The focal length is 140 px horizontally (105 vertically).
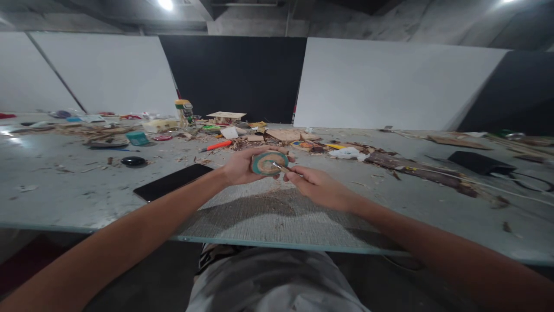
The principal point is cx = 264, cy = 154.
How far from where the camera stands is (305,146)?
566 millimetres

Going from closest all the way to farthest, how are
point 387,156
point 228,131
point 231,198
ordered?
point 231,198
point 387,156
point 228,131

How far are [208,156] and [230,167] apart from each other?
0.283 meters

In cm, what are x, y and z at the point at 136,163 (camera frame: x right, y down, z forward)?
(-38.7, 3.5, 41.3)

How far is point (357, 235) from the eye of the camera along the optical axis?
22.7cm

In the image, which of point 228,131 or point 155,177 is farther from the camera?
point 228,131

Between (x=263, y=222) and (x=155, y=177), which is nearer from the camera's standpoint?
(x=263, y=222)

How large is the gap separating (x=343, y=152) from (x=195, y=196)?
20.35 inches

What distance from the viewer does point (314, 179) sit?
8.65 inches

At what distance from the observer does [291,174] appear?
239 mm

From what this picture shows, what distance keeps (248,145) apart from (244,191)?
0.317 metres

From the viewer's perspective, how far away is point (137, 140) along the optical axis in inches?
21.76

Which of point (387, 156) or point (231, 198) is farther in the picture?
point (387, 156)

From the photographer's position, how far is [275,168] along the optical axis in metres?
0.275

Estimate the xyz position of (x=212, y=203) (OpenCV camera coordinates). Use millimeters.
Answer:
(-107, 133, 283)

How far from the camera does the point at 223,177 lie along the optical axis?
24.0 centimetres

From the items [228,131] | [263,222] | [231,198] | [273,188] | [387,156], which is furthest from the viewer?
[228,131]

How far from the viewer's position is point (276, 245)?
21.1 cm

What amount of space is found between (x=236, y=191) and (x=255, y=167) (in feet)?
0.361

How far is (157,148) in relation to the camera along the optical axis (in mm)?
543

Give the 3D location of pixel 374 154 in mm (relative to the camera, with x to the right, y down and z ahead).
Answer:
(413, -1, 514)

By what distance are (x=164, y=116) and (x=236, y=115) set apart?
649mm

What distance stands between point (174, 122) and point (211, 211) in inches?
30.71
